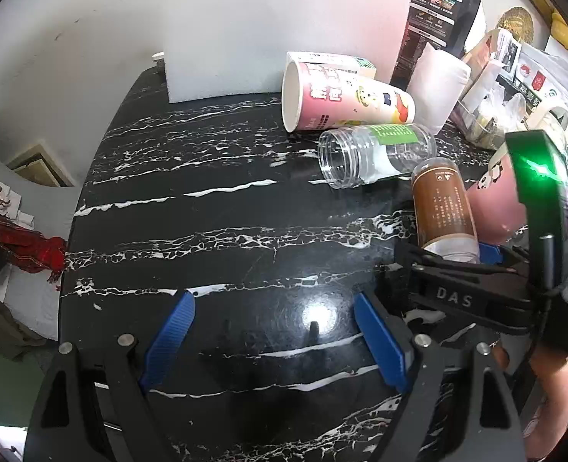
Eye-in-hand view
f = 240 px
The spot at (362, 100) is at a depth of 22.2 centimeters.
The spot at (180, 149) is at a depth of 25.0 centimeters.
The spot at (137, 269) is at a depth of 18.2 centimeters.
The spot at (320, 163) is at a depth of 23.5 centimeters.
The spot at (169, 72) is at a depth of 25.8 centimeters.
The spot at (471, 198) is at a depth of 19.9 centimeters.
